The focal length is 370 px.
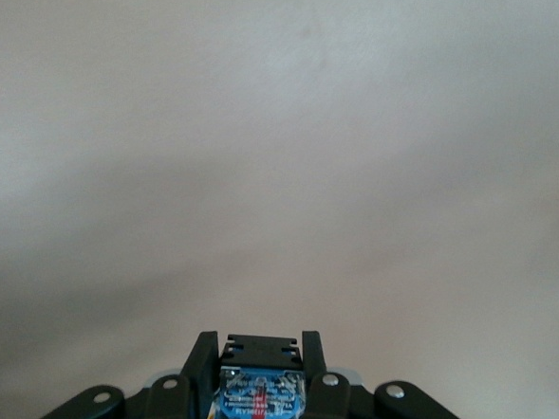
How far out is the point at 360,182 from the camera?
0.368 m

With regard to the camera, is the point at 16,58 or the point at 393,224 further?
the point at 393,224

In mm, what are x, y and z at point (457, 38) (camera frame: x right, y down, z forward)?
(171, -164, 350)

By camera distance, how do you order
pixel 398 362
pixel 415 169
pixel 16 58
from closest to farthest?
1. pixel 16 58
2. pixel 415 169
3. pixel 398 362

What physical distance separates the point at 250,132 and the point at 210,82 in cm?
5.4

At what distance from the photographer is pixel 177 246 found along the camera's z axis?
352 millimetres

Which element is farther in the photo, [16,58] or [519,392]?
[519,392]

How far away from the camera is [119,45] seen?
30.2cm

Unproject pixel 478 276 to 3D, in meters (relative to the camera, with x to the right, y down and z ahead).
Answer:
(0.233, 0.078, 0.423)

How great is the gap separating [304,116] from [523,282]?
0.337 metres

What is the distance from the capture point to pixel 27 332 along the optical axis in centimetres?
34.6

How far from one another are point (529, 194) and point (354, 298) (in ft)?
0.751

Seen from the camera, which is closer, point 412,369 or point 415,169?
point 415,169

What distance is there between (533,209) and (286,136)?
301mm

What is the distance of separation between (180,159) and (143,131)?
3.9cm

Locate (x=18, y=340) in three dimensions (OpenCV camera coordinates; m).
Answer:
(-0.248, 0.125, 0.346)

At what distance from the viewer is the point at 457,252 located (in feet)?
1.343

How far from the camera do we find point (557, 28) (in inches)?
14.36

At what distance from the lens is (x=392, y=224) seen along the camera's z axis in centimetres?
38.6

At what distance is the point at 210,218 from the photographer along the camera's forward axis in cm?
35.0

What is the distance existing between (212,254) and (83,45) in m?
0.209

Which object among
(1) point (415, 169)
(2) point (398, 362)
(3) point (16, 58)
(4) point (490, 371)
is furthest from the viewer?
(4) point (490, 371)

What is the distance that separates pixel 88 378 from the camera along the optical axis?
368 mm
